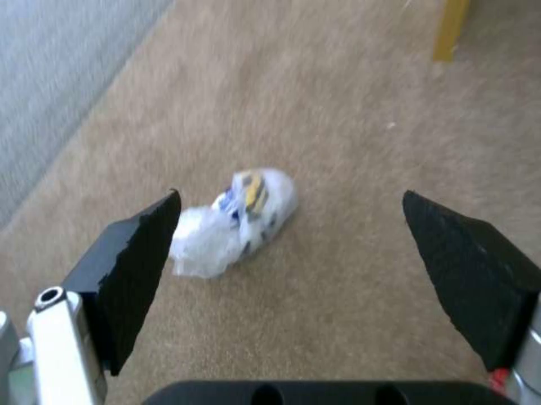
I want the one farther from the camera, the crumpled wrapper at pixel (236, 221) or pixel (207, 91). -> Pixel (207, 91) is the more distant one.
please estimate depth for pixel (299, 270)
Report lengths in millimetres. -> 294 mm from the camera.
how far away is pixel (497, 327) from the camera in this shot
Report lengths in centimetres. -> Around 7.4 cm.
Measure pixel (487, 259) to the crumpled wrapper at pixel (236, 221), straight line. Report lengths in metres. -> I'd say 0.237 m.
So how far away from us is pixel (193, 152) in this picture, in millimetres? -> I'd say 404 mm.
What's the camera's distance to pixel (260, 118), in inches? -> 15.8 in from the camera.
